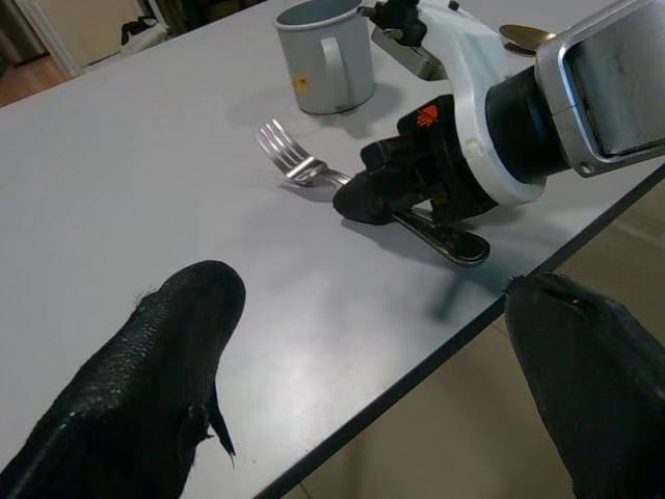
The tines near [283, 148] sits 31.1 cm from the camera.
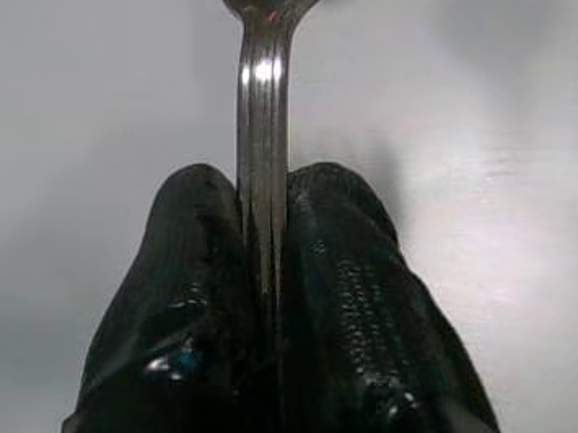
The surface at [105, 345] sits 6.6 cm from the camera.
